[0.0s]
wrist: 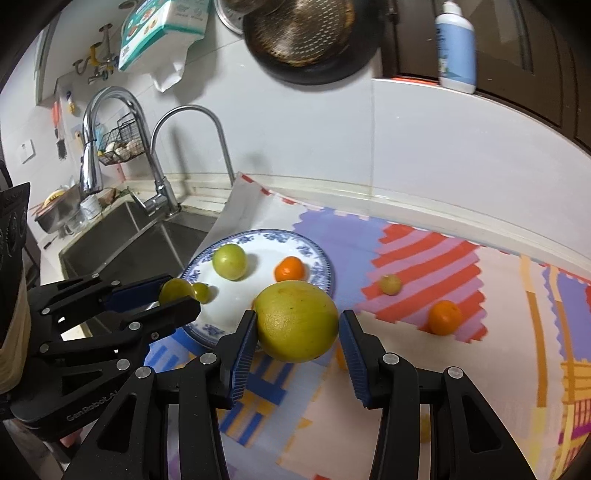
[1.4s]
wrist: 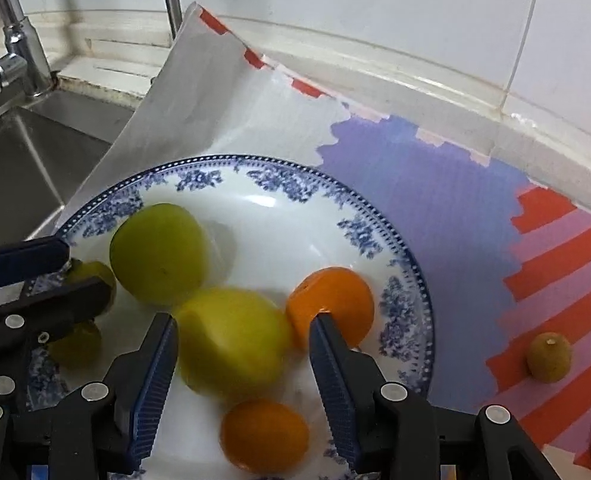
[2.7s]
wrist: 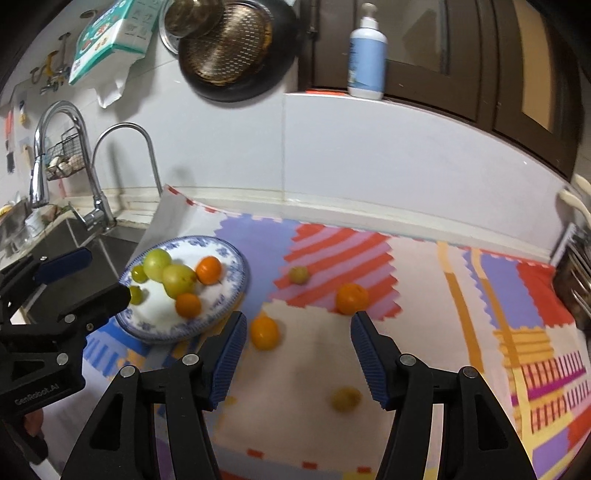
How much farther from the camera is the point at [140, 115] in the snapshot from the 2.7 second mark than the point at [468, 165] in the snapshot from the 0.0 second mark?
10.0 centimeters
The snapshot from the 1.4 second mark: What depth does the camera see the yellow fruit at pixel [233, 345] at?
About 13.0 centimeters
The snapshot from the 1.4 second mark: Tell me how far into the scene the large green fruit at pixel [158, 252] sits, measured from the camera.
About 15.4 centimeters
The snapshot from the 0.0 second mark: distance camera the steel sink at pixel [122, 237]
About 51.9 centimeters
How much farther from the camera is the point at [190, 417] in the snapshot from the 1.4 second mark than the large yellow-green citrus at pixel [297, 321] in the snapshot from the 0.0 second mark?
4.0 centimeters
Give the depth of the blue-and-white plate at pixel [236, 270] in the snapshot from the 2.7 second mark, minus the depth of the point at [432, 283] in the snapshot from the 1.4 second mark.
12.4 centimeters
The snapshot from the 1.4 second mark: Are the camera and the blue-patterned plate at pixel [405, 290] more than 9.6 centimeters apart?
Yes
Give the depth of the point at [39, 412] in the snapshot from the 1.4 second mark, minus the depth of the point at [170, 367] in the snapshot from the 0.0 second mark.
-15.2 centimeters
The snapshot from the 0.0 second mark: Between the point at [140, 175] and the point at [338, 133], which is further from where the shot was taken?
The point at [140, 175]
